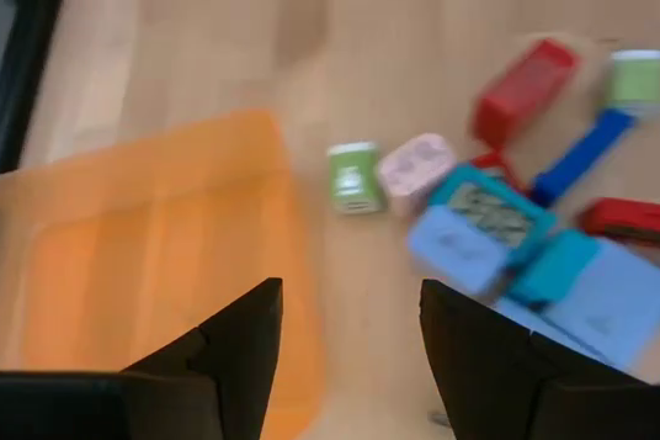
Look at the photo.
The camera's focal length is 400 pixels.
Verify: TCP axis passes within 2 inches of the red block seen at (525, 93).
nope
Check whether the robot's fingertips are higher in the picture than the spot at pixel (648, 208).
nope
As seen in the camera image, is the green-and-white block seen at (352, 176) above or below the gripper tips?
above
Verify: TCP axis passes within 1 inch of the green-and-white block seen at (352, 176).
yep
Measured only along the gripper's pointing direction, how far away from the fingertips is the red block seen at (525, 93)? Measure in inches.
6.1 inches
